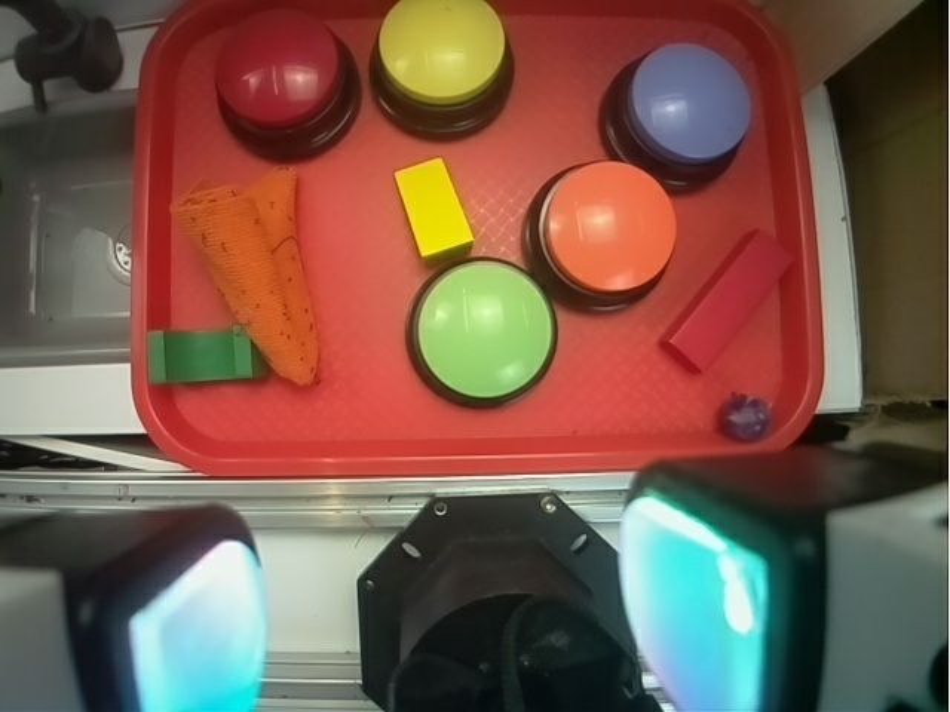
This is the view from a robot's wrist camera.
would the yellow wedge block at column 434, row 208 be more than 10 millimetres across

yes

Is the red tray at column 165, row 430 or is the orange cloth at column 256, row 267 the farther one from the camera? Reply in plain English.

Between the red tray at column 165, row 430 and the orange cloth at column 256, row 267, the one lying at greater depth is the red tray.

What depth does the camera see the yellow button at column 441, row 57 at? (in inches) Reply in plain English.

Seen from the camera, the yellow button at column 441, row 57 lies at a depth of 10.2 inches.

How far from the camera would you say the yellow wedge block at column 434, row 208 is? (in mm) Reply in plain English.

The depth of the yellow wedge block at column 434, row 208 is 275 millimetres.

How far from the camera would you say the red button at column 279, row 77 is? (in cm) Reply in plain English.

The red button at column 279, row 77 lies at roughly 26.0 centimetres from the camera.

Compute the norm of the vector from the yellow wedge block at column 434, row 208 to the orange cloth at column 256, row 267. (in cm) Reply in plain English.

The Euclidean distance from the yellow wedge block at column 434, row 208 to the orange cloth at column 256, row 267 measures 10.2 centimetres.

